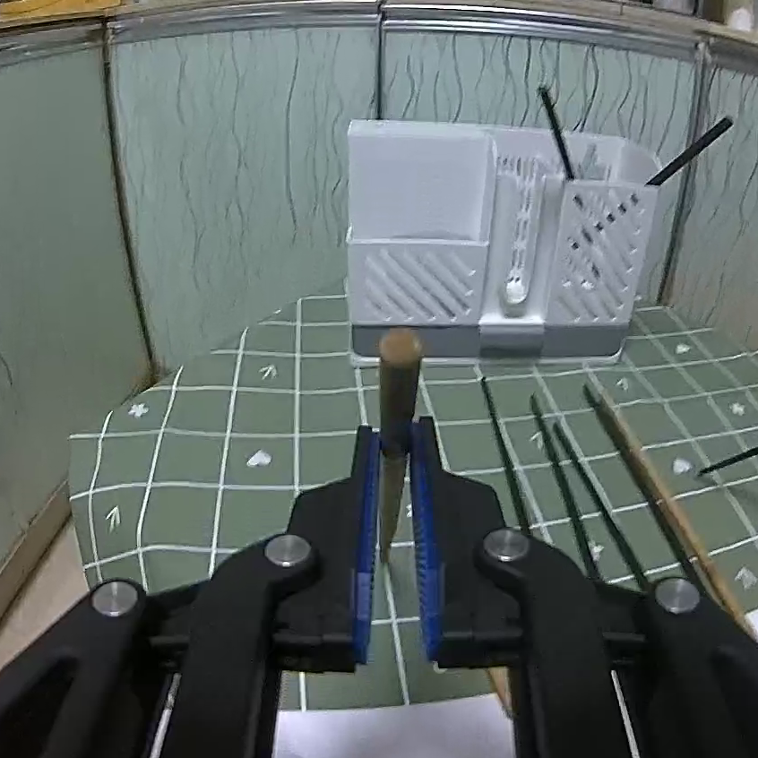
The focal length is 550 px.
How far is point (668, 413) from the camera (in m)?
0.396
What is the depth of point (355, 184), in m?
0.395
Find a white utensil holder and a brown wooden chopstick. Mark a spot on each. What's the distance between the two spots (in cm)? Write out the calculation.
White utensil holder: pixel (494, 246), depth ≈ 40.5 cm
Brown wooden chopstick: pixel (397, 385), depth ≈ 10.7 cm
Difference in the image plane ≈ 9.9 cm
Depth difference = 40.5 - 10.7 = 29.8 cm
Distance = √(difference in the image plane² + depth difference²) = √(9.9² + 29.8²) = 31.4 cm
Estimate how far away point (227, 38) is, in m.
0.702
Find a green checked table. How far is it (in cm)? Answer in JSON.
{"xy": [229, 434], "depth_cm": 36.5}
